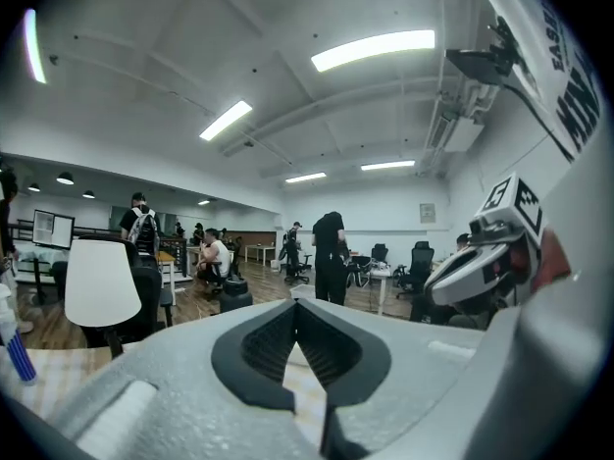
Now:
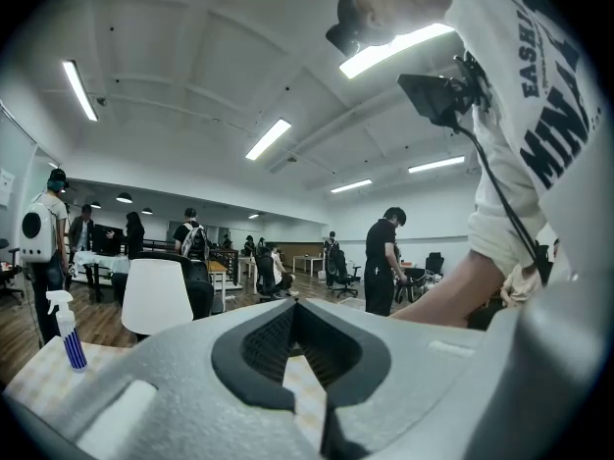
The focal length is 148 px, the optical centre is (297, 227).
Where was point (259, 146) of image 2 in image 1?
[215, 126]
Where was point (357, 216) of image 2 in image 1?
[309, 207]
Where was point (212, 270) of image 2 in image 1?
[159, 260]
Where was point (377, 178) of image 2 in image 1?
[331, 172]
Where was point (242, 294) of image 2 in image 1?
[193, 286]
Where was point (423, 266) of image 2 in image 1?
[369, 255]
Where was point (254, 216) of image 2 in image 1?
[205, 202]
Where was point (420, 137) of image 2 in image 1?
[376, 139]
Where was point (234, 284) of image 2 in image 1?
[184, 276]
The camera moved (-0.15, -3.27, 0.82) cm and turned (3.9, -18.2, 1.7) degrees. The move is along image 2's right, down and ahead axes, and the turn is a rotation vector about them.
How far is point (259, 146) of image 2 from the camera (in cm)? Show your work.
Same point in image 1: (215, 126)
Lens distortion: too large to triangulate
Depth by eye ≈ 231.4 cm
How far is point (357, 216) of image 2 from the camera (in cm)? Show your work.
Same point in image 1: (309, 207)
Lens distortion: small
Corrected for the turn = (309, 207) rotated by (-3.9, 18.2, -1.7) degrees = (359, 215)
Shift in x = 359 − 357 = 2 px, too small to triangulate
Depth by eye ≈ 493.0 cm
